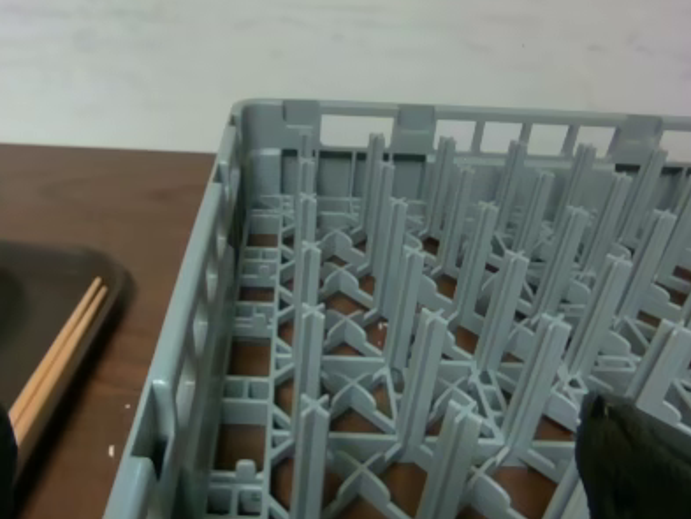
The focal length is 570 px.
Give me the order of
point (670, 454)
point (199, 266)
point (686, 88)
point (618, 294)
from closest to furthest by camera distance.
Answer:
point (670, 454), point (199, 266), point (618, 294), point (686, 88)

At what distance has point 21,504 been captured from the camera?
0.817 ft

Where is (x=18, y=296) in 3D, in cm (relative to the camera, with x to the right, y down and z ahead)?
(-21.8, 2.5, 35.8)

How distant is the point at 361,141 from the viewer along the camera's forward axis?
0.463 meters

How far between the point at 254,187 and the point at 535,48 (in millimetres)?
290

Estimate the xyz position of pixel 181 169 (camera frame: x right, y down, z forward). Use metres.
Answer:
(-0.162, -0.088, 0.544)

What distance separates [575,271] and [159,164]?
0.385 meters

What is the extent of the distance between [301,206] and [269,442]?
0.517 ft

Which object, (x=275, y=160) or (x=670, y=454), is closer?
(x=670, y=454)

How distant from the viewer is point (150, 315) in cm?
36.5

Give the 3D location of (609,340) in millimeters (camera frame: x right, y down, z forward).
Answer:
(157, 48, 363)

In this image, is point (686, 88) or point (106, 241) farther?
point (686, 88)

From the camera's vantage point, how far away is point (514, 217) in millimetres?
454

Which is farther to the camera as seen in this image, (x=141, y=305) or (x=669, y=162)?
(x=669, y=162)

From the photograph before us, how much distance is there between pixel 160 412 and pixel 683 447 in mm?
151

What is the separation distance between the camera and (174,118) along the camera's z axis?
55.2 centimetres

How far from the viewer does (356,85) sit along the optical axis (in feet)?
1.770

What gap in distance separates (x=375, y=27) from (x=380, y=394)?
1.142ft

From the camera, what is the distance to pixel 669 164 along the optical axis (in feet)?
1.534

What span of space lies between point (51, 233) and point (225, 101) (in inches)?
8.27

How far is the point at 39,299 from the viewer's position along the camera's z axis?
357 mm

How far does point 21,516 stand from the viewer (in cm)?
24.4

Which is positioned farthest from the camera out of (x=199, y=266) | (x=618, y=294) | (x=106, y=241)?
(x=106, y=241)
